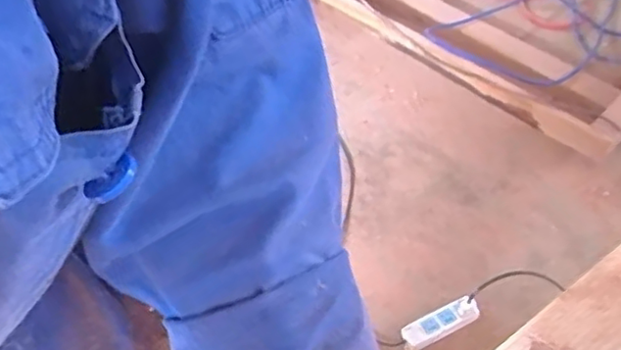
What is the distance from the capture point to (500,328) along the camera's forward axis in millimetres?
1305

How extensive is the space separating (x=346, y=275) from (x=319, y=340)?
0.124ft

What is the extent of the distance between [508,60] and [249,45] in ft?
5.29

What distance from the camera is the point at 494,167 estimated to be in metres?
1.53

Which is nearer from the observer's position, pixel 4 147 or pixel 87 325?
pixel 4 147

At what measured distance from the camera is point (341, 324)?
29.9 centimetres

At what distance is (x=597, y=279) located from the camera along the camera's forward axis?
21.41 inches

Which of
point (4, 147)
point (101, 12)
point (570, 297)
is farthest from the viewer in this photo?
point (570, 297)

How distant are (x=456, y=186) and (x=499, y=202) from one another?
117mm

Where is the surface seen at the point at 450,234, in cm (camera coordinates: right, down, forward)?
(33.4, 14.3, 144.4)

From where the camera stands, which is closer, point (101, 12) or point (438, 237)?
point (101, 12)

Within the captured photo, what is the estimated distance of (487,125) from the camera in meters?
1.57

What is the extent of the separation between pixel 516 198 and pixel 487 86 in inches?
11.40

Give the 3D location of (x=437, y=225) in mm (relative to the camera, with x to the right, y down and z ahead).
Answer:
(306, 123, 1456)

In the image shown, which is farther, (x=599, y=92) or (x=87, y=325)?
(x=599, y=92)

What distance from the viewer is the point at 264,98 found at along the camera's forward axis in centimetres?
28.3

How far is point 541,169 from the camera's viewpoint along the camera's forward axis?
1.52 meters

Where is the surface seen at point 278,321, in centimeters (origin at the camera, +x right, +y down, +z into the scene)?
(-1.5, 6.8, 28.6)

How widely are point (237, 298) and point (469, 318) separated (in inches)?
42.35

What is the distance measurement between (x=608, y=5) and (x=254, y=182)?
1.82m

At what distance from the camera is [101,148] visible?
0.18 m

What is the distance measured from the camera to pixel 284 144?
0.927 feet

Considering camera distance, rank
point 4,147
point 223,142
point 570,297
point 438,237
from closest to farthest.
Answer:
1. point 4,147
2. point 223,142
3. point 570,297
4. point 438,237
